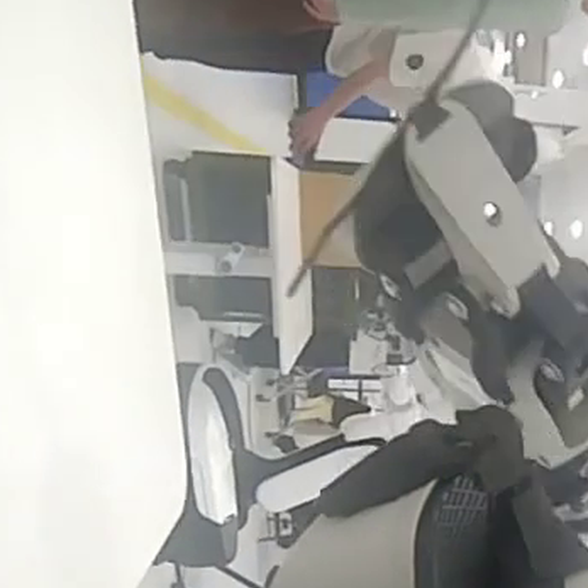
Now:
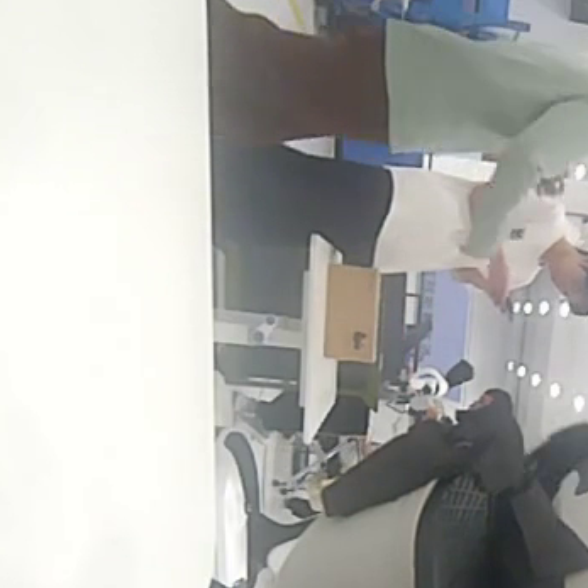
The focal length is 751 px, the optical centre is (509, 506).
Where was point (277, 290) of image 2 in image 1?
[240, 217]
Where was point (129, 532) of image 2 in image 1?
[90, 446]
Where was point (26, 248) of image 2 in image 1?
out of view
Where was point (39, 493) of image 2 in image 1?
out of view
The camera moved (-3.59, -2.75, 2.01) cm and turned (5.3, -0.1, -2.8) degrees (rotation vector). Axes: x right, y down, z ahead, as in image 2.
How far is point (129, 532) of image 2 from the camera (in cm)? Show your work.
Same point in image 1: (90, 446)
Lens distortion: small
Corrected for the turn = (90, 446) rotated by (-5.3, 0.1, 2.8) degrees = (95, 495)
Shift in y = 495 - 532 = -37 px
Pixels from centre = 495 - 506 = -11 px
Depth = (focal length * move down - pixels from centre * move ahead) / shift = (751 * (-2.75) - (-11) * 2.01) / (-37) = (-2065.25 - (-22.11)) / (-37) = -2043.14 / (-37) = 55.2 cm
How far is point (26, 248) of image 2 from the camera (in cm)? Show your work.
Same point in image 1: out of view, so can't triangulate
Estimated depth: about 37.8 cm
